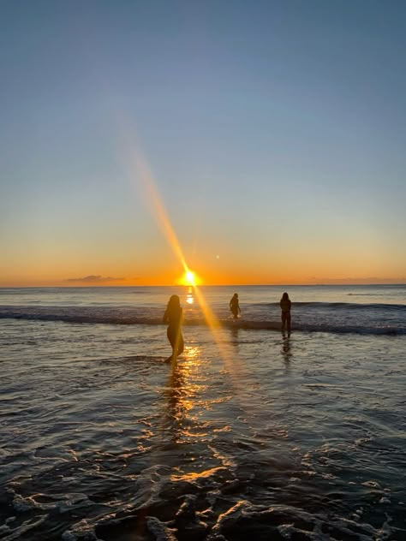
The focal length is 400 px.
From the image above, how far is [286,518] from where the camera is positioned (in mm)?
4371

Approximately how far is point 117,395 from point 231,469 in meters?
4.70

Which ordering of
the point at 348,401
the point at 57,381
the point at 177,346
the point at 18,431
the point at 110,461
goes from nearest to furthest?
the point at 110,461 → the point at 18,431 → the point at 348,401 → the point at 57,381 → the point at 177,346

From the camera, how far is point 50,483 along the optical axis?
516 cm

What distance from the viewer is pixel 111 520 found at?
4312 mm

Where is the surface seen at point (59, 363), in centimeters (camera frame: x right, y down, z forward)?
(-494, 320, 1383)

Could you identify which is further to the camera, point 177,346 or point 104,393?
point 177,346

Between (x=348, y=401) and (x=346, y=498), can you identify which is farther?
(x=348, y=401)

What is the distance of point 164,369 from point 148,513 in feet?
27.7

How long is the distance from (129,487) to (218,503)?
3.78 feet

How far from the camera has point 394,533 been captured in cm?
409

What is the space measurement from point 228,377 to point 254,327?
17933mm

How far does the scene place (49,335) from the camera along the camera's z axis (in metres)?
22.9

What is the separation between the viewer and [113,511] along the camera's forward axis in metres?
4.50

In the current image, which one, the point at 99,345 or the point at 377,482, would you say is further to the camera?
the point at 99,345

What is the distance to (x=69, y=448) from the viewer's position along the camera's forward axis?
627 cm

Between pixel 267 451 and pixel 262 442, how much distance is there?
1.15 ft

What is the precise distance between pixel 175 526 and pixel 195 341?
1658 cm

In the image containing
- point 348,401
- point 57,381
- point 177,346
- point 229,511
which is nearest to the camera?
point 229,511

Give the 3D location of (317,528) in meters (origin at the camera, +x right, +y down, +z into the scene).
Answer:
(1.19, 2.70, 4.19)

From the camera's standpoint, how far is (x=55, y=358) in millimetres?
14922

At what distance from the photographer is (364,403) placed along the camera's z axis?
8.75 meters

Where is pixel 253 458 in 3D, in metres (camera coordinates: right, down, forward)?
(0.75, 2.75, 5.88)
